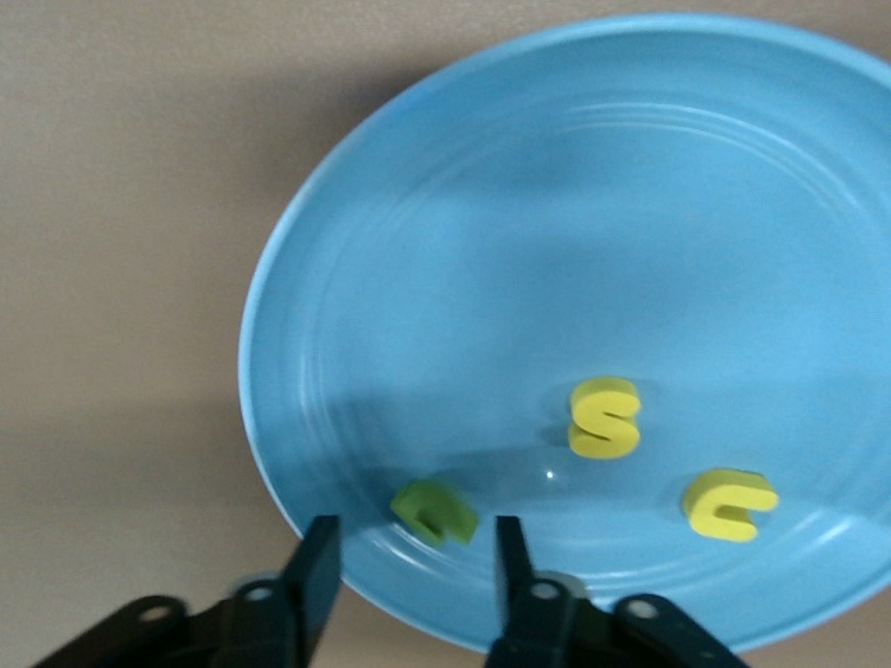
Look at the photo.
How do I get my jaws over to the blue plate at (696, 210)? Need all three directions. Give it in cm. Use signs: + is right and down and forward. [6.9, -9.6, -2.8]
